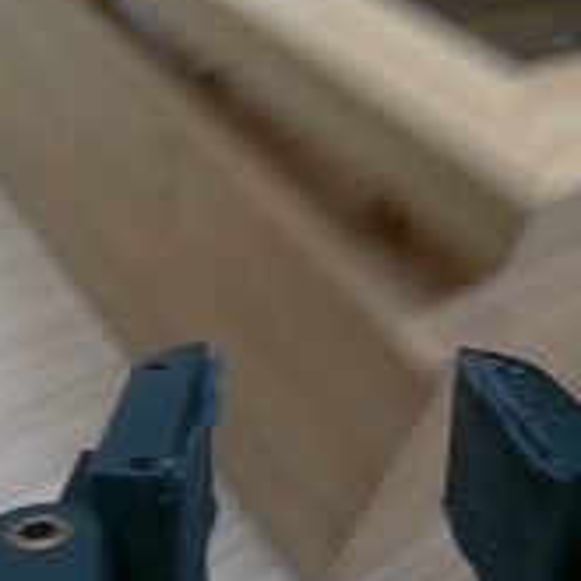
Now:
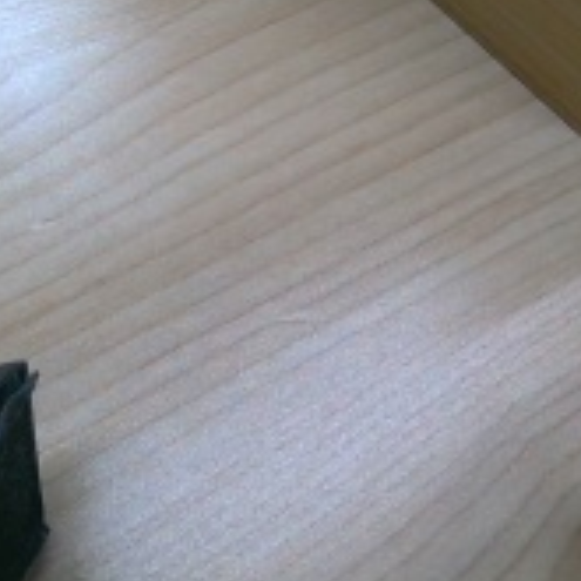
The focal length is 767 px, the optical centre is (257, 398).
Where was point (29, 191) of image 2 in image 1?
out of view
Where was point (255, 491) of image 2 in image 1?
out of view
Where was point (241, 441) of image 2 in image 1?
out of view
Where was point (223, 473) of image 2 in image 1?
out of view
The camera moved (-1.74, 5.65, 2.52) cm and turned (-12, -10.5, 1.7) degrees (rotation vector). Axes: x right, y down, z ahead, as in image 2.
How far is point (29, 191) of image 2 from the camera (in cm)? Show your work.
Same point in image 1: out of view, so can't triangulate
Depth ≈ 13.2 cm
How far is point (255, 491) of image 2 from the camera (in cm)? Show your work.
Same point in image 1: out of view, so can't triangulate
Depth ≈ 11.0 cm
